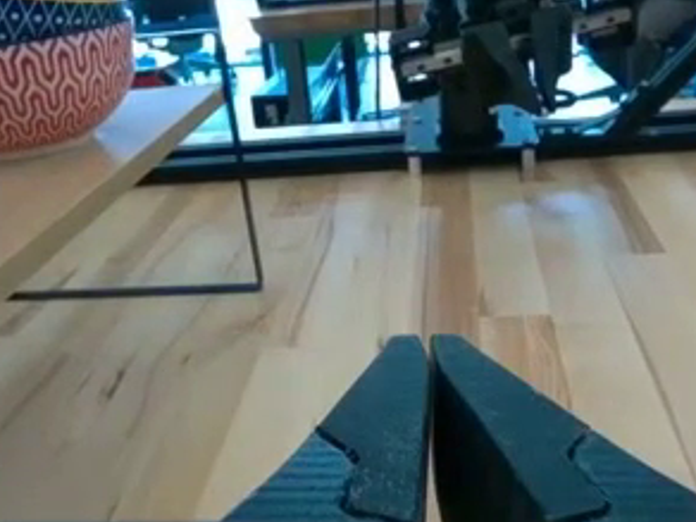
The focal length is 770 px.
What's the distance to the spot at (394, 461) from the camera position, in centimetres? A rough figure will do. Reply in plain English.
The spot at (394, 461) has a depth from the camera of 7 centimetres.
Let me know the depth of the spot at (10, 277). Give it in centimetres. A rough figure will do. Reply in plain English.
The spot at (10, 277) sits 26 centimetres from the camera.
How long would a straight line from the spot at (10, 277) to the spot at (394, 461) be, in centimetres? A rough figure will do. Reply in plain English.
The distance from the spot at (10, 277) to the spot at (394, 461) is 22 centimetres.
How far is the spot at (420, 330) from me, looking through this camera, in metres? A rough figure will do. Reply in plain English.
Seen from the camera, the spot at (420, 330) lies at a depth of 0.48 metres.
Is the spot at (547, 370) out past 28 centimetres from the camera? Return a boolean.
true
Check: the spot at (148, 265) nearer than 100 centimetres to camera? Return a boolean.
true
